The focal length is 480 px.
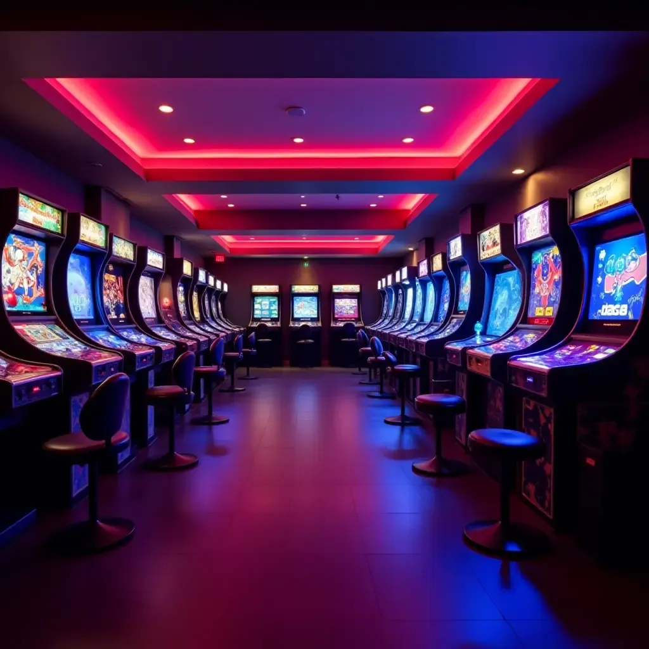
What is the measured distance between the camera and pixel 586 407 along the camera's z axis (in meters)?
2.57

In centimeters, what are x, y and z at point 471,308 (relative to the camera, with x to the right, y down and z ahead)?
(157, -17, 512)

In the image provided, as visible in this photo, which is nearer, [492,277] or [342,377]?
[492,277]

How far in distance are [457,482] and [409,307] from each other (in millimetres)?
5711

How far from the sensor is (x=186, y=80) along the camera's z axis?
11.8ft

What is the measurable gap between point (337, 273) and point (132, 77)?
9.42 m

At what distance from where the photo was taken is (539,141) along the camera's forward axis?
3971 millimetres

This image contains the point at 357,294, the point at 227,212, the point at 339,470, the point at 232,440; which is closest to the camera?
the point at 339,470

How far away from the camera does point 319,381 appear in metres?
8.98

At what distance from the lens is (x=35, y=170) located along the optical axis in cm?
433

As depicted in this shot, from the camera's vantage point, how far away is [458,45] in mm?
2662

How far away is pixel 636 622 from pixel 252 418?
170 inches

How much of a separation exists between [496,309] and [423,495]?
2204 millimetres

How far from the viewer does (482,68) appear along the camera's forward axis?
2938 millimetres

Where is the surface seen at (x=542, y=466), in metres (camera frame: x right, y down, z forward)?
(1.31, 0.85, 2.88)

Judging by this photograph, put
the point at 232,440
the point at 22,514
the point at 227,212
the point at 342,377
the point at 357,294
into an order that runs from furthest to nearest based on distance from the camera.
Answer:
the point at 357,294
the point at 342,377
the point at 227,212
the point at 232,440
the point at 22,514

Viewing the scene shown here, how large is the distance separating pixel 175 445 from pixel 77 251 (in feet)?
6.32

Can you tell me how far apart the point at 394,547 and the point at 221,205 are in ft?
21.0

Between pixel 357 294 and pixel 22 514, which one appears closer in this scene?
pixel 22 514

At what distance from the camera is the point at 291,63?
2848 mm

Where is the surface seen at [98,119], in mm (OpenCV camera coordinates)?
(-1950, -1770, 4137)

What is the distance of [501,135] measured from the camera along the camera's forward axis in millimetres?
3889

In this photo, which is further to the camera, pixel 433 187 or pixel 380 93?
pixel 433 187
